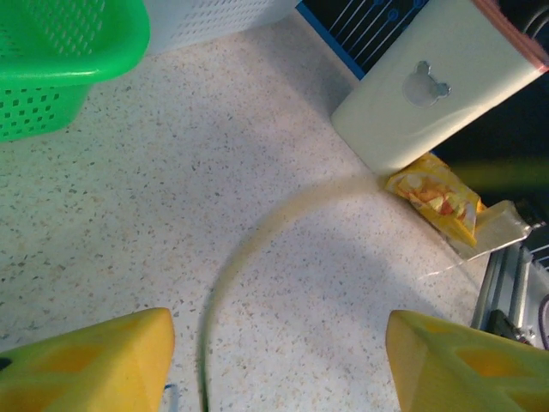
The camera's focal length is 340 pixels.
Which direction, right or left, would the small yellow packet at (427, 182) travel in this view if relocated farther from the gripper on the same side?

right

Which side of the small yellow packet at (427, 182) do I nudge, left or right, so it ends up farther from the middle of the image?

left

